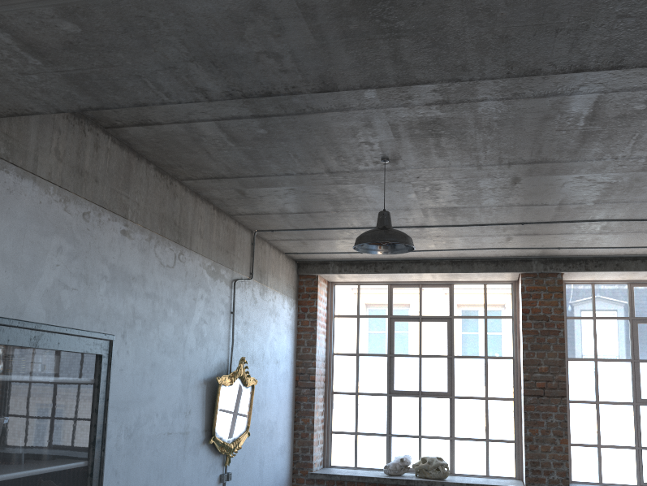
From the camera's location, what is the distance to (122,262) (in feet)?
18.5

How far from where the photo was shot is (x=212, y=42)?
3012 mm

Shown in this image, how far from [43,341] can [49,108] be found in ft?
4.01

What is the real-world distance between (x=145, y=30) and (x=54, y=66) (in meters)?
0.61

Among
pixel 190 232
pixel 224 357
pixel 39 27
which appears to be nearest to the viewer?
pixel 39 27

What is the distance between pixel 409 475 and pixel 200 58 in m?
8.46

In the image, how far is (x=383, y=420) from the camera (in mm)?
10993

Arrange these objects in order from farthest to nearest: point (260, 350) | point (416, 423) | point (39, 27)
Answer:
point (416, 423)
point (260, 350)
point (39, 27)

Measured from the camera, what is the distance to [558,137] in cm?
542

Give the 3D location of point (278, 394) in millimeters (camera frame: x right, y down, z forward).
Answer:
(-619, 2059, 9726)

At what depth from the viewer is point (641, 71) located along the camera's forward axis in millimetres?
4301

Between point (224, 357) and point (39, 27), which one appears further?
point (224, 357)

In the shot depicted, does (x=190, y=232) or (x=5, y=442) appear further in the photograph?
(x=190, y=232)

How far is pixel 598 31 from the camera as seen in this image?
2881 millimetres

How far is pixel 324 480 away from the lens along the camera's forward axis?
10.2 meters

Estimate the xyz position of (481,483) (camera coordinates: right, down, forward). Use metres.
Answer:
(2.12, 3.24, 9.72)

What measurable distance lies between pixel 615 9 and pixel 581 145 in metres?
2.98

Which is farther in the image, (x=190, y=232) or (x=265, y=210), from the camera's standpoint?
(x=265, y=210)

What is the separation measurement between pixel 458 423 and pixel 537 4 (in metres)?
8.89

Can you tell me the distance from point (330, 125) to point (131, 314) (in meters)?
2.20

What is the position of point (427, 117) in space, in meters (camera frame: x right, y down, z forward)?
(0.72, -0.87, 5.07)

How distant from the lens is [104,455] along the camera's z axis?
414 centimetres

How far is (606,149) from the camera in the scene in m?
5.64
